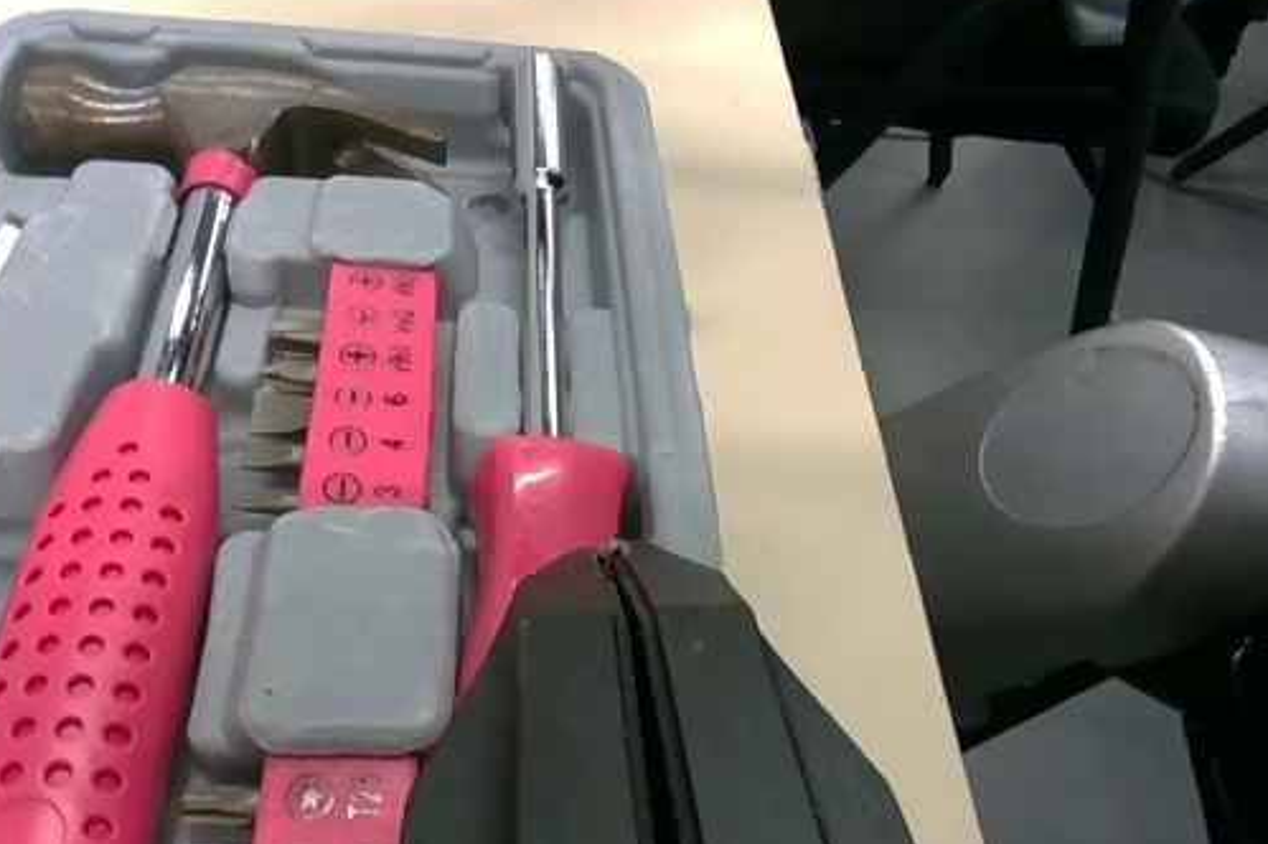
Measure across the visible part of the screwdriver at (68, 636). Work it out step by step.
Physical size: about 2.1 cm
Endpoints: (3, 615), (189, 675)
Size in pixels = sqrt((189 - 3)^2 + (675 - 615)^2) = 195 px
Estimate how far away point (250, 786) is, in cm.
10.7
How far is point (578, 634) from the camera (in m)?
0.075
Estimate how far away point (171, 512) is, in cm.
12.0
